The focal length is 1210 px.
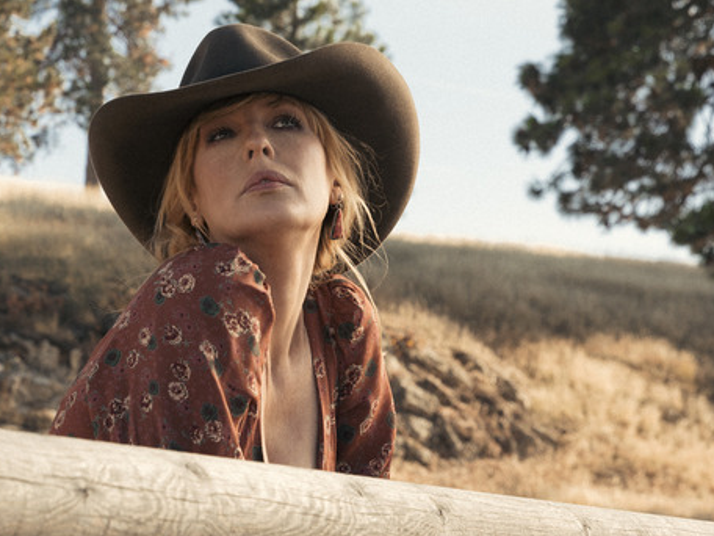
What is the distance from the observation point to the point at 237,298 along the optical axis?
2055 millimetres

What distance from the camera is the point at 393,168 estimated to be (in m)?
2.88

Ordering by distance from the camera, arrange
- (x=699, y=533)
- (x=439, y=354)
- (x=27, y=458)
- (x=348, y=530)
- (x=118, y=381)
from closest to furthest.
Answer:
(x=27, y=458), (x=348, y=530), (x=118, y=381), (x=699, y=533), (x=439, y=354)

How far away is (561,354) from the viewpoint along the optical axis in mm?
21255

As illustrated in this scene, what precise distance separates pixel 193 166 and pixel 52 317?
14.6m

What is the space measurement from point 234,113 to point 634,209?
14.6 metres

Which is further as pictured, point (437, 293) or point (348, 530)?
point (437, 293)

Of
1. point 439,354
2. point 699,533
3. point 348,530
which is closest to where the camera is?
point 348,530

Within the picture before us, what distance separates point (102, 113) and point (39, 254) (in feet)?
55.1

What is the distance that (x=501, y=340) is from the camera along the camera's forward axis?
21.1 meters

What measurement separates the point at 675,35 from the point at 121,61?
1604cm

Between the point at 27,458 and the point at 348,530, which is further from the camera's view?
the point at 348,530

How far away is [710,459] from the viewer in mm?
17868

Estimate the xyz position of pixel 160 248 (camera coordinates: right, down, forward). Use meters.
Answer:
(-0.43, -0.04, 2.62)

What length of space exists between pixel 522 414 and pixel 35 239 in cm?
835

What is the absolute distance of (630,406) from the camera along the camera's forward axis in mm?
19393

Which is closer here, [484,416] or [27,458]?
[27,458]

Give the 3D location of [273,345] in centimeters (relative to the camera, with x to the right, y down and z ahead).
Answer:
(-16, 15, 237)

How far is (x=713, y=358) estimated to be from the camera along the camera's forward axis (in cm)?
2315

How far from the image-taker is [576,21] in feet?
56.3

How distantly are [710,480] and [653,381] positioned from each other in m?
4.11

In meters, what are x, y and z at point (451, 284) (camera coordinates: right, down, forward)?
(1.78, 0.32, 23.23)

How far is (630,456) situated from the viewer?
17.7 m
